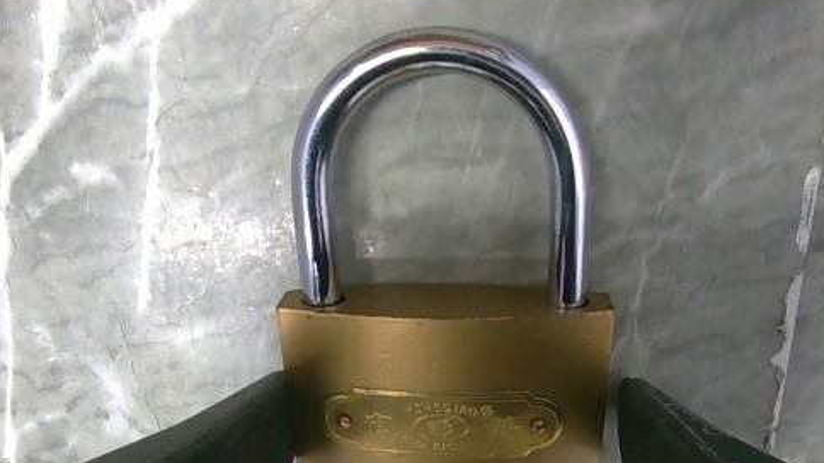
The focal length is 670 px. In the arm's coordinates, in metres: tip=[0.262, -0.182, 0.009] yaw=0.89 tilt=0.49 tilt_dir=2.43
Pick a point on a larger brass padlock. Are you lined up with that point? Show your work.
Larger brass padlock: at (450, 400)
Spot straight below the gripper: (458, 389)
Offset right in the picture ≈ -0.001 m
Offset up in the picture ≈ 0.006 m
Picture right, in the arm's axes = (cos(yaw), sin(yaw)) = (cos(0.89), sin(0.89)) = (0.629, 0.777)
Picture up, in the arm's axes = (-sin(yaw), cos(yaw)) = (-0.777, 0.629)
Move = offset right * picture right + offset up * picture up = -0.001 * (0.629, 0.777) + 0.006 * (-0.777, 0.629) = (-0.005, 0.003) m
Target = tip + move = (0.262, -0.182) + (-0.005, 0.003) = (0.257, -0.179) m
Length of the move = sqrt((-0.005)^2 + 0.003^2) = 0.006 m
Lined up (within 0.02 m)? 0.006 < 0.02, so yes
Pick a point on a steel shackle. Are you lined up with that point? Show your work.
Steel shackle: at (406, 55)
Spot straight below the gripper: (458, 389)
Offset right in the picture ≈ -0.008 m
Offset up in the picture ≈ 0.071 m
Picture right, in the arm's axes = (cos(yaw), sin(yaw)) = (cos(0.89), sin(0.89)) = (0.629, 0.777)
Picture up, in the arm's axes = (-sin(yaw), cos(yaw)) = (-0.777, 0.629)
Move = offset right * picture right + offset up * picture up = -0.008 * (0.629, 0.777) + 0.071 * (-0.777, 0.629) = (-0.060, 0.038) m
Target = tip + move = (0.262, -0.182) + (-0.060, 0.038) = (0.202, -0.144) m
Length of the move = sqrt((-0.060)^2 + 0.038^2) = 0.071 m
Lined up (within 0.02 m)? 0.071 >= 0.02, so no
